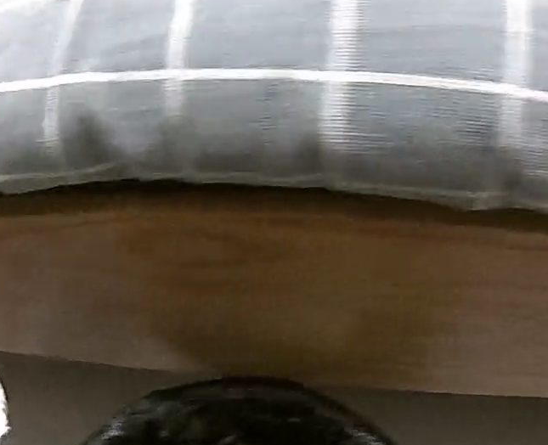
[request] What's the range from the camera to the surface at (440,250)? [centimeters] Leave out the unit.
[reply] 20.1
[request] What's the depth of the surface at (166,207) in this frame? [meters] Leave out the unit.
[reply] 0.215
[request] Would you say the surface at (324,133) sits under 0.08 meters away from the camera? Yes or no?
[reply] no
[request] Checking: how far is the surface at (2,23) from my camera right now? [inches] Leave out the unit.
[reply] 6.9
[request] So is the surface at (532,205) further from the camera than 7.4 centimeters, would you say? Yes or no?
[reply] yes
